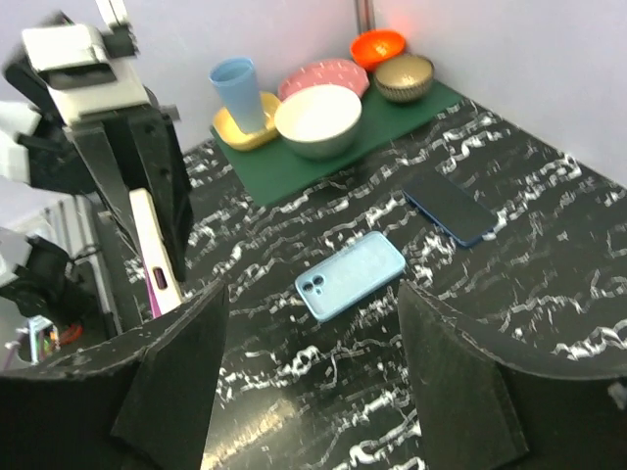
The longest side of the phone case at (364, 266) is approximately 0.15 m.
The range from the camera to the small bowl at (316, 121) is 0.72 m.
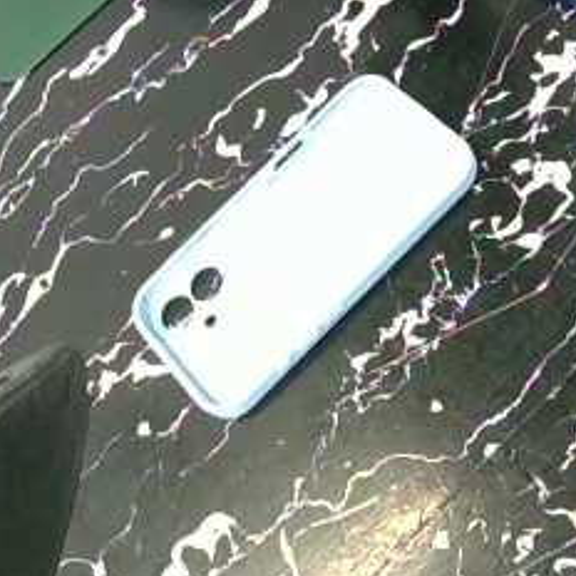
The longest side of the phone at (249, 294) is approximately 0.15 m.
The range from the camera to the phone at (249, 294) is 0.41 m.
